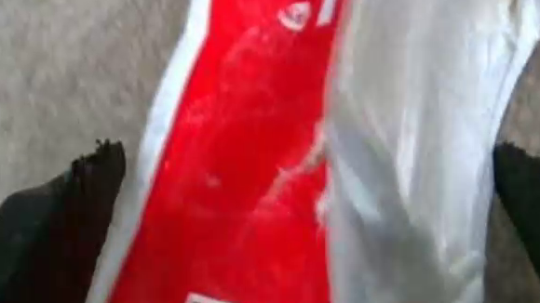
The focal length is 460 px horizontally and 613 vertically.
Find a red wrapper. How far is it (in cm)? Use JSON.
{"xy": [245, 197], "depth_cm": 10.1}
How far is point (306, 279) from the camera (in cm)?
9.1
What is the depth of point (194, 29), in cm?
11.7
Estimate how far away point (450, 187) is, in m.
0.101
